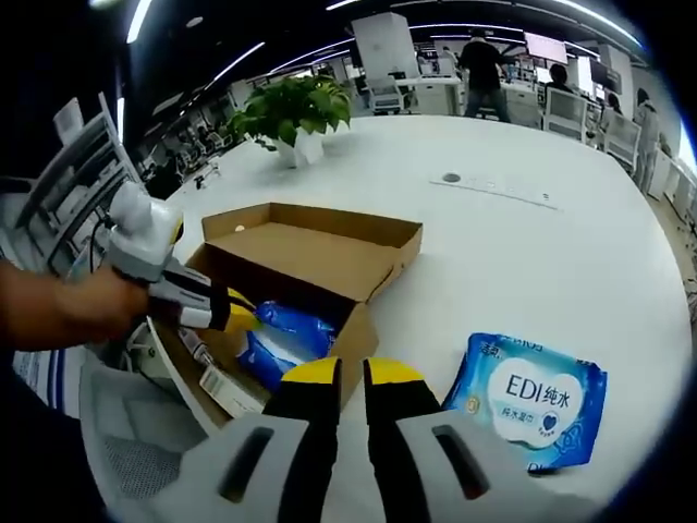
### Checking: how far is the surface at x=497, y=93 from the surface at x=361, y=451, in inches?
115.8

### Which of the two, the surface at x=365, y=207 or the white worktop at x=523, y=240, is further from the camera?
surface at x=365, y=207

